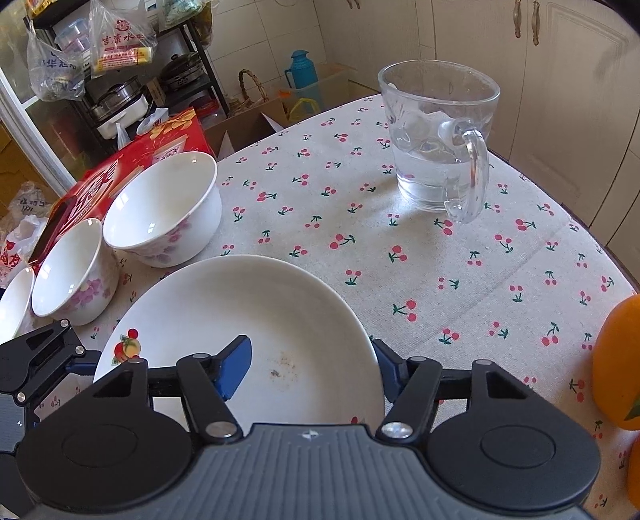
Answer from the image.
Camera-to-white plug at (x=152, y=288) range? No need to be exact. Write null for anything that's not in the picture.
null
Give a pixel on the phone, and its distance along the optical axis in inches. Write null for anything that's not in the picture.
null
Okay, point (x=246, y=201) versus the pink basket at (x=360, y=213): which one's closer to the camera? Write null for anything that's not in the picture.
null
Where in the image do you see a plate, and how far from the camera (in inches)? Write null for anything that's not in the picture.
(x=248, y=320), 7 in
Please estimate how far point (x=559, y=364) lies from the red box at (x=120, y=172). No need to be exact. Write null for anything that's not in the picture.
~26 in
